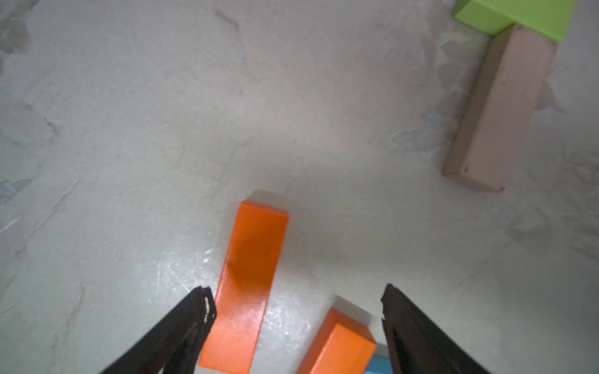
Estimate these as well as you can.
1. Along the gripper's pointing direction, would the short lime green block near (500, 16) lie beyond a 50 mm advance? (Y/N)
Y
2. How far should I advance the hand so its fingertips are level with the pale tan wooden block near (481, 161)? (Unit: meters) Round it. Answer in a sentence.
To be level with the pale tan wooden block near (481, 161), the gripper must still advance 0.05 m.
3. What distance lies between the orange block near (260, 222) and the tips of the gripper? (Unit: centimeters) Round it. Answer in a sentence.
The separation between the fingertips and the orange block near (260, 222) measures 4 cm.
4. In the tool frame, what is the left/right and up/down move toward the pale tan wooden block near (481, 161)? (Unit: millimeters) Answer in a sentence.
The sideways and vertical offset from the gripper's axis to the pale tan wooden block near (481, 161) is 107 mm to the right and 45 mm up.
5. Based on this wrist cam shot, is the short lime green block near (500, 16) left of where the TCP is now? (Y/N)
N
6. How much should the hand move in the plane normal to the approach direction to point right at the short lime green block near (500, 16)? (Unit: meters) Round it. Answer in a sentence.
To center the short lime green block near (500, 16) on the tool axis, the gripper moves 0.12 m to the right and 0.12 m up.
